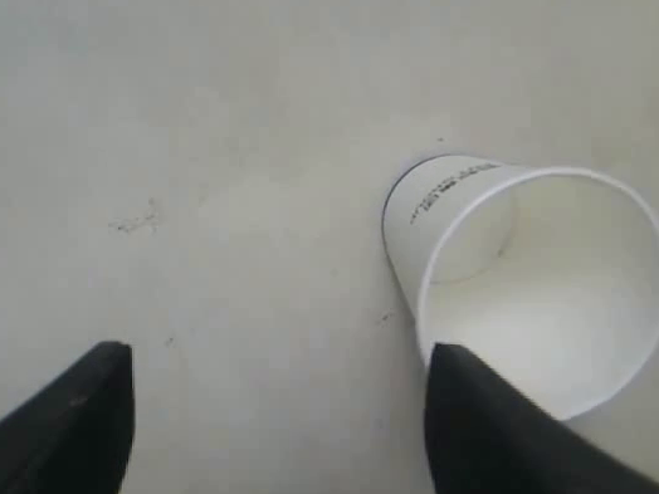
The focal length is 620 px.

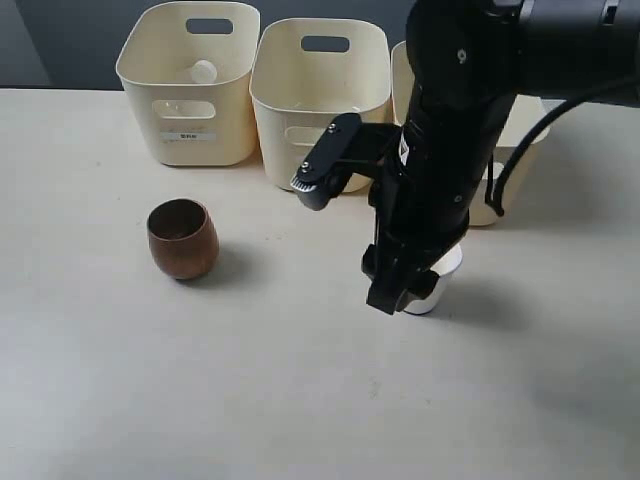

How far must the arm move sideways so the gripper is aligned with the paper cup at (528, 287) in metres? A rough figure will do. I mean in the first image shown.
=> 0.09 to the right
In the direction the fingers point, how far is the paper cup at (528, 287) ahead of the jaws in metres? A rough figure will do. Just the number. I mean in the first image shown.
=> 0.10
